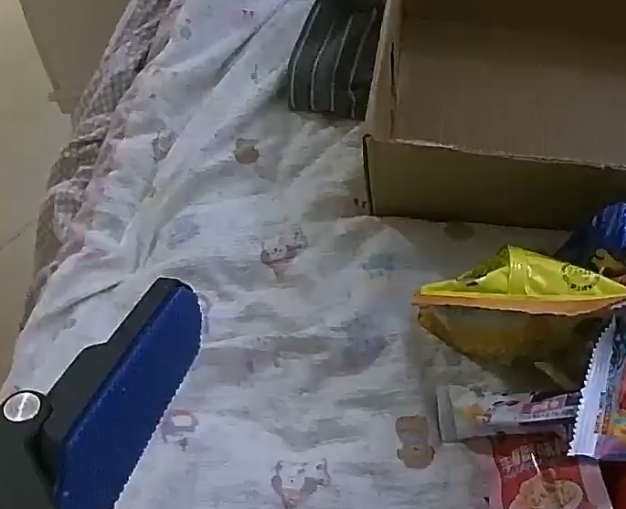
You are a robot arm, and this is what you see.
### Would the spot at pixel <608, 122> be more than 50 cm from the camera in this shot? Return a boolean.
false

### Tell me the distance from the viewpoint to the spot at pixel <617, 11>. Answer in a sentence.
The camera sees the spot at pixel <617, 11> at a depth of 35.3 cm.

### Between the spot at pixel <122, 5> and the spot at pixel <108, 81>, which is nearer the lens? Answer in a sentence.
The spot at pixel <108, 81> and the spot at pixel <122, 5> differ in depth, and the closer of them is the spot at pixel <108, 81>.

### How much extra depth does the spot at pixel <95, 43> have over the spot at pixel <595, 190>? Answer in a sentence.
The spot at pixel <95, 43> is farther from the camera than the spot at pixel <595, 190> by 62.4 cm.

